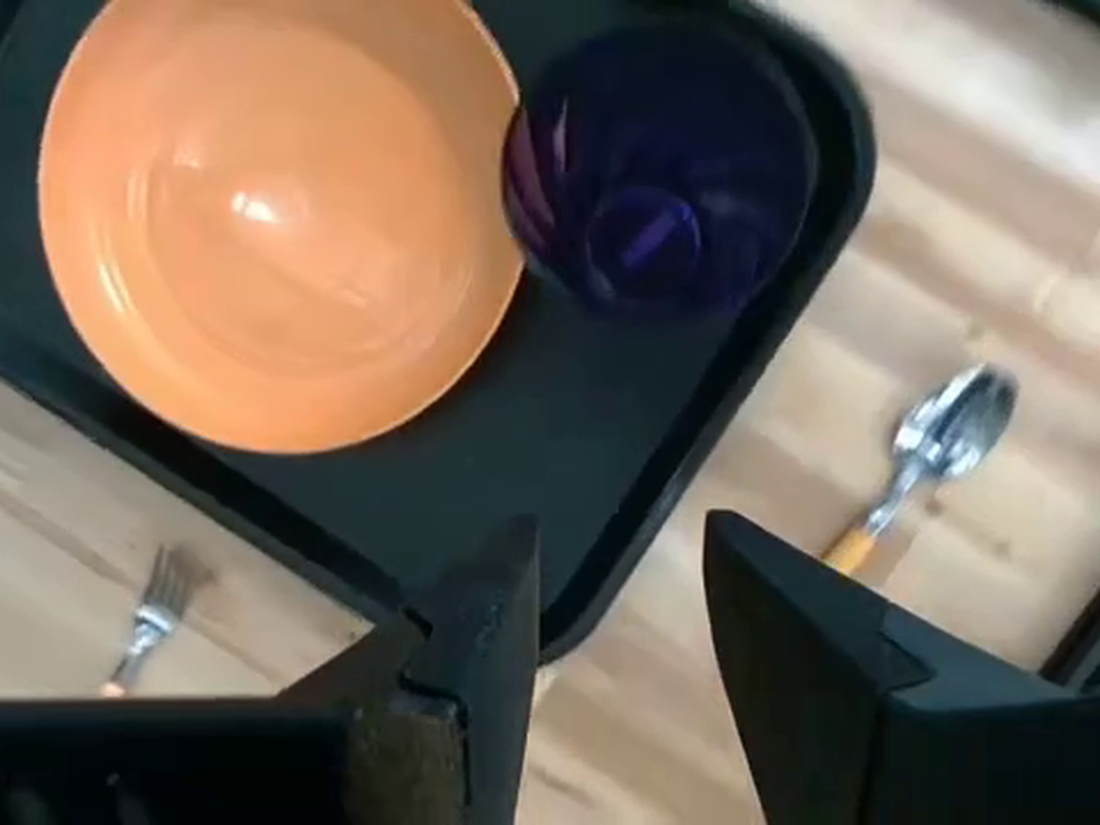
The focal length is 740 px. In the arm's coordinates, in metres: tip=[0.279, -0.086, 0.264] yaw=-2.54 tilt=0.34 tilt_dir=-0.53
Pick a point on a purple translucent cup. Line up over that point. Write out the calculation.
Purple translucent cup: pixel (661, 145)
Where the gripper would land: (660, 420)
Offset right in the picture ≈ 0.000 m
Offset up in the picture ≈ 0.137 m
Picture right, in the arm's axes = (cos(yaw), sin(yaw)) = (cos(-2.54), sin(-2.54)) = (-0.824, -0.566)
Picture up, in the arm's axes = (-sin(yaw), cos(yaw)) = (0.566, -0.824)
Move = offset right * picture right + offset up * picture up = 0.000 * (-0.824, -0.566) + 0.137 * (0.566, -0.824) = (0.078, -0.113) m
New position = tip + move = (0.279, -0.086) + (0.078, -0.113) = (0.357, -0.199) m
Distance to move = sqrt(0.078^2 + (-0.113)^2) = 0.137 m
Lined up before the move (within 0.02 m)? 0.137 >= 0.02, so no
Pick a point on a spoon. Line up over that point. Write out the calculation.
Spoon: pixel (949, 431)
Where the gripper would land: (660, 420)
Offset right in the picture ≈ 0.143 m
Offset up in the picture ≈ -0.005 m
Picture right, in the arm's axes = (cos(yaw), sin(yaw)) = (cos(-2.54), sin(-2.54)) = (-0.824, -0.566)
Picture up, in the arm's axes = (-sin(yaw), cos(yaw)) = (0.566, -0.824)
Move = offset right * picture right + offset up * picture up = 0.143 * (-0.824, -0.566) + (-0.005) * (0.566, -0.824) = (-0.121, -0.077) m
New position = tip + move = (0.279, -0.086) + (-0.121, -0.077) = (0.158, -0.163) m
Distance to move = sqrt((-0.121)^2 + (-0.077)^2) = 0.143 m
Lined up before the move (within 0.02 m)? 0.143 >= 0.02, so no
